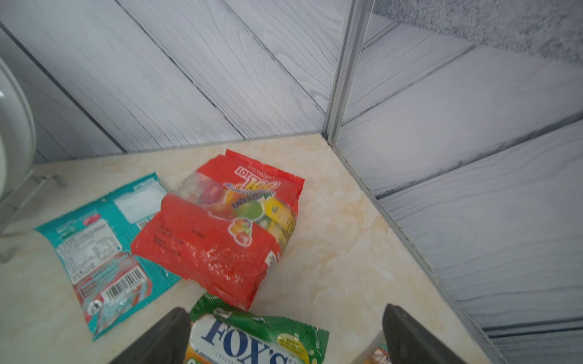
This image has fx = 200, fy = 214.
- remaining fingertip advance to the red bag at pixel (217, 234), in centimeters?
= 9
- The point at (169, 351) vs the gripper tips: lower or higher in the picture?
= lower
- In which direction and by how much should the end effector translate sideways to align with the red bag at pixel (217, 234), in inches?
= 3 to the left
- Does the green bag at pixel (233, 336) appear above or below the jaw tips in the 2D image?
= below
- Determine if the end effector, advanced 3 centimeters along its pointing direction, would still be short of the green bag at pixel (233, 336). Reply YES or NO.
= YES
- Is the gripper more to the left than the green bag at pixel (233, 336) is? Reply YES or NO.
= NO
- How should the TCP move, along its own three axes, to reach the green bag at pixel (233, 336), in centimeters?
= 5 to the left, 10 down, 5 forward
